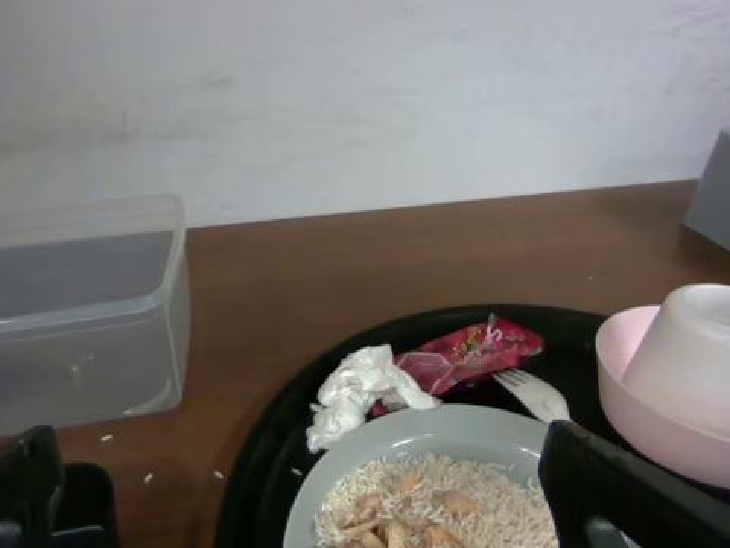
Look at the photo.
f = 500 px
### fingertips—the white fork distance? I need it in cm. Answer in a sentence.
Measured at the fingertips, my distance to the white fork is 26 cm.

### offset fingertips→the pink bowl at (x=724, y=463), gripper frame, all three axes
I need it in cm. Answer in a sentence.
The displacement from the fingertips to the pink bowl in the end-effector frame is 21 cm to the right, 12 cm down and 10 cm forward.

### Is the gripper more to the left than the pale plate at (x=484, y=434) is? Reply YES or NO.
YES

### Approach-axis distance from fingertips to the pale plate, please. I need it in cm. Answer in a sentence.
Along the gripper's pointing direction, the pale plate lies ahead of the fingertips by 14 cm.

